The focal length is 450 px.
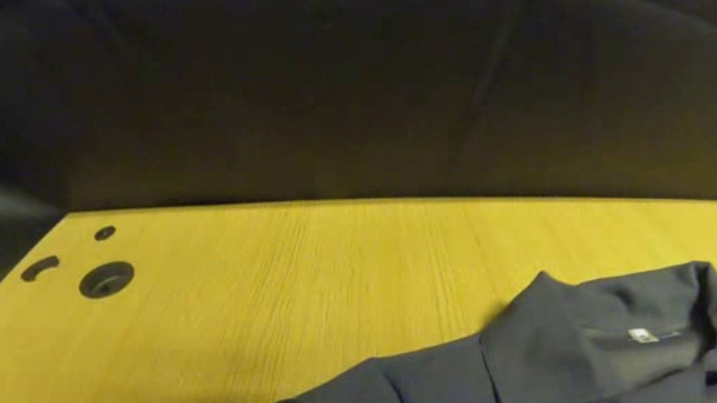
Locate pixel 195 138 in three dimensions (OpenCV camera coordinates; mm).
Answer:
(-139, -65, 361)

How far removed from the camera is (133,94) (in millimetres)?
321

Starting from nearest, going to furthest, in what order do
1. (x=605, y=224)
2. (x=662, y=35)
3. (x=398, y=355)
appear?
(x=398, y=355), (x=662, y=35), (x=605, y=224)

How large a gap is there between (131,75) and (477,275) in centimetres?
32.0

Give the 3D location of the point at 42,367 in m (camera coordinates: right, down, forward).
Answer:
(-0.225, 0.123, 0.231)

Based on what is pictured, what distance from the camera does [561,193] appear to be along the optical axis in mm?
404

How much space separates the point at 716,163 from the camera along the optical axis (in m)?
0.36

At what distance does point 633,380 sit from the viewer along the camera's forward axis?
0.20 metres

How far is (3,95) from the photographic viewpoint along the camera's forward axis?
0.30m

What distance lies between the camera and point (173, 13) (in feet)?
0.90

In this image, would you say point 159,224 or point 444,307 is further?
point 159,224

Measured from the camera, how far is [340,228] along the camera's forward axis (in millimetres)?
372

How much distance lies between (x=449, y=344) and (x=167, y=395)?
0.17m

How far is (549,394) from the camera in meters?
0.19

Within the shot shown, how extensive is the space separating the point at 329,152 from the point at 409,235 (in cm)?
10.5

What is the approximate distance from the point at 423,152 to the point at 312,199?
0.12 meters

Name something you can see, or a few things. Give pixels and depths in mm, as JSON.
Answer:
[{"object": "wooden table", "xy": [304, 278], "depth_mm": 314}, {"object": "dark grey shirt", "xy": [580, 402], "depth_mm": 186}]

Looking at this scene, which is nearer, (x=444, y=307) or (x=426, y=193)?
(x=444, y=307)
